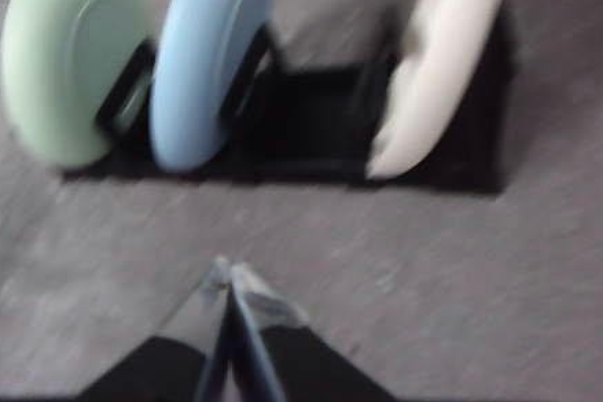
L/R of the green plate at [76, 21] w.r.t. gripper	Left
gripper move toward the blue plate at [219, 4]	Left by 0.7 cm, then up by 2.5 cm, then forward by 26.9 cm
fingertip advance needed to reach the green plate at [76, 21]	36.5 cm
